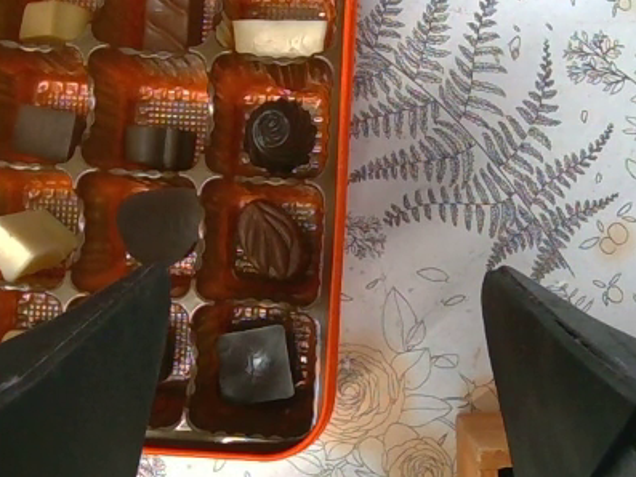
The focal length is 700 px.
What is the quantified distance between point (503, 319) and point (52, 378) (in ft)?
0.267

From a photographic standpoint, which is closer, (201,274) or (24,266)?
(24,266)

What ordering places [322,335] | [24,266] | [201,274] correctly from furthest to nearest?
[201,274]
[24,266]
[322,335]

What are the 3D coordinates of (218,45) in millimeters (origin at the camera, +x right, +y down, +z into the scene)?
(-36, -71, 250)

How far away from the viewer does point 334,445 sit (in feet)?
0.926

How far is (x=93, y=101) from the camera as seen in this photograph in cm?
25.7

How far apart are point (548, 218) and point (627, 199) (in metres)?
0.033

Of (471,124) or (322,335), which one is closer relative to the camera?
(322,335)

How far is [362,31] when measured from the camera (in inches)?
11.11

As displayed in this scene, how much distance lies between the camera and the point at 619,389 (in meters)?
0.082

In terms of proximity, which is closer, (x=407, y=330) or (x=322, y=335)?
(x=322, y=335)

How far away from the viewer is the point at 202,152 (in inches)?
10.57

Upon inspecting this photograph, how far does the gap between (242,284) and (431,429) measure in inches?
3.76

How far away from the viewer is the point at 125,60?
10.14 inches

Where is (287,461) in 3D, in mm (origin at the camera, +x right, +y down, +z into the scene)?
(-12, 89, 283)

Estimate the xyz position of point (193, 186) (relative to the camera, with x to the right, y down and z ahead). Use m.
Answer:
(-0.047, -0.020, 0.260)

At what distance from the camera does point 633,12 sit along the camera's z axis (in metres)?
0.278

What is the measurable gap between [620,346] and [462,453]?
0.590 feet

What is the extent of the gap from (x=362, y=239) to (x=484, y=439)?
0.291 ft

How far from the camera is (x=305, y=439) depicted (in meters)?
0.224

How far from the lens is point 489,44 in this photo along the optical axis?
280 millimetres

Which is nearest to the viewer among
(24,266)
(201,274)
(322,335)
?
(322,335)

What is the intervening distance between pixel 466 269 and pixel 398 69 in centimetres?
8.6
